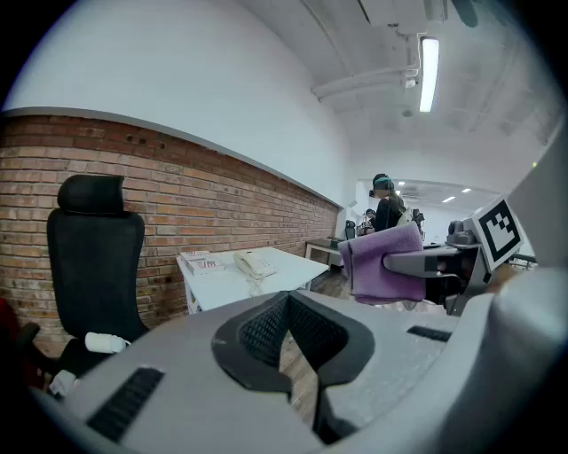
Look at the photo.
Operator: In three-dimensional space, how far apart are pixel (400, 181) and pixel (295, 125)?
Robot: 8.6 feet.
Operator: Tell me the distance between the camera and pixel (295, 125).
Robot: 3.8 feet.
Operator: how far away is pixel (297, 166) from the camera in this shot
Robot: 4.2 feet.
Operator: Please tell me the depth of pixel (309, 106) as seen from the camera.
Robot: 4.3 feet.
Operator: Of pixel (312, 264) and pixel (400, 181), which one is farther from the camera?
Robot: Pixel (400, 181).
Operator: Compute the norm of the vector from pixel (323, 230) to pixel (329, 202).
Robot: 1.8 feet.
Operator: For this image, determine the depth of pixel (329, 202).
Robot: 8.0 feet.
